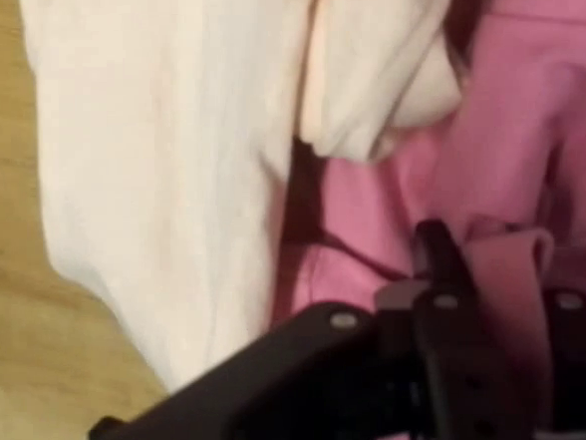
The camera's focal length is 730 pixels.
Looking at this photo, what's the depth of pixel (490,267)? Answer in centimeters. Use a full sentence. Pixel (490,267) appears at a camera distance of 13.7 centimeters.
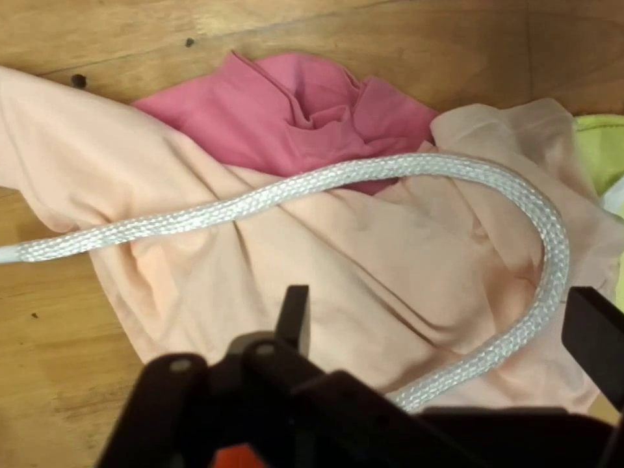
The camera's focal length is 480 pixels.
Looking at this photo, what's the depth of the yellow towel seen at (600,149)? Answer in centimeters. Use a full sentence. The yellow towel seen at (600,149) appears at a camera distance of 30.4 centimeters.
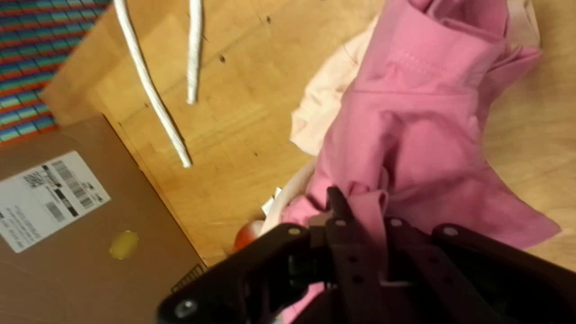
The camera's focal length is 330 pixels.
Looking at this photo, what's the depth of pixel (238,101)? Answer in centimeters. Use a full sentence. Pixel (238,101) appears at a camera distance of 45.2 centimeters.
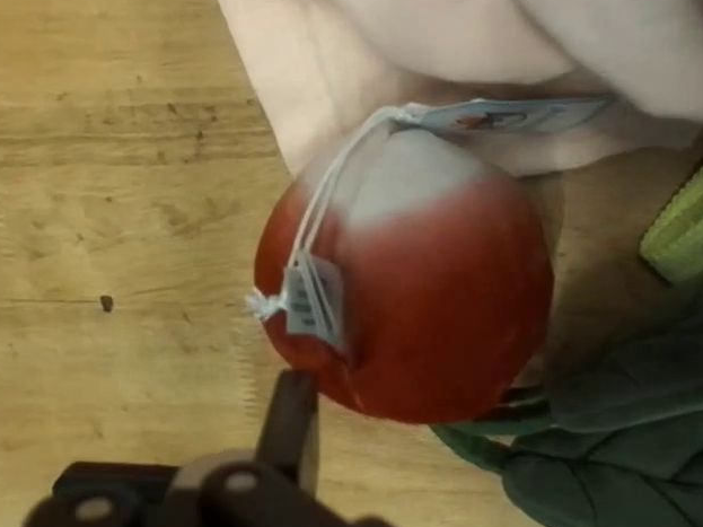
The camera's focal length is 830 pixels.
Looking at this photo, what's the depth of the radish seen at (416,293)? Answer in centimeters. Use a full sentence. The radish seen at (416,293) appears at a camera distance of 18.7 centimeters.
